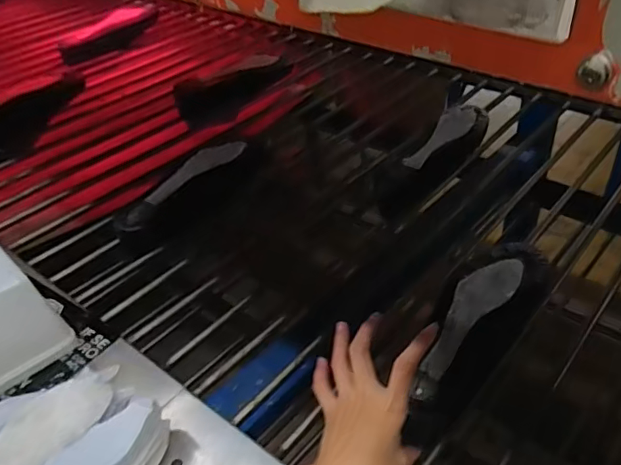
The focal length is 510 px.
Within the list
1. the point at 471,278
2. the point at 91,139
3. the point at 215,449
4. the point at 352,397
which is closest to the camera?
the point at 352,397

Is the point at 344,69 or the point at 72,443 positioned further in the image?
the point at 344,69

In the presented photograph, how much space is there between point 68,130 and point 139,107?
0.541ft

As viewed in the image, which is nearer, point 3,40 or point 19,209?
point 19,209

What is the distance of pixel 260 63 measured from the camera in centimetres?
126.9

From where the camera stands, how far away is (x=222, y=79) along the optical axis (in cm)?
118.7

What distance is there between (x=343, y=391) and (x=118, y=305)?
42.3 cm

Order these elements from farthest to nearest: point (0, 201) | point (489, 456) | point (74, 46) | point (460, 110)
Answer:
point (74, 46)
point (0, 201)
point (460, 110)
point (489, 456)

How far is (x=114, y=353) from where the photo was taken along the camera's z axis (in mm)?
607

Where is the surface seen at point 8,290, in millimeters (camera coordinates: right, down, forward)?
(-279, 60, 542)

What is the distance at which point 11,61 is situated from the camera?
60.46 inches

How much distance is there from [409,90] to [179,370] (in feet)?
2.567

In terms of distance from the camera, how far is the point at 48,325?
0.581m

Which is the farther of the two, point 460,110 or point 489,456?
point 460,110

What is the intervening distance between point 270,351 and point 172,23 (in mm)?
1199

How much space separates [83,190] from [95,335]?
48.2 cm

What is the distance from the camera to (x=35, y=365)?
58.7 cm

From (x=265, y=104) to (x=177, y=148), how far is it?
26.0 cm

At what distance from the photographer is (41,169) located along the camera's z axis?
112.3 cm

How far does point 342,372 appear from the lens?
461 millimetres

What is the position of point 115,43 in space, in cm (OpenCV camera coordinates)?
(-51.5, -51.1, 161.2)

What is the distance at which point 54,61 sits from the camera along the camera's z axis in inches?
62.41

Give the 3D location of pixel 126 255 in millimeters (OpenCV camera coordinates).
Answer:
(-264, 41, 827)
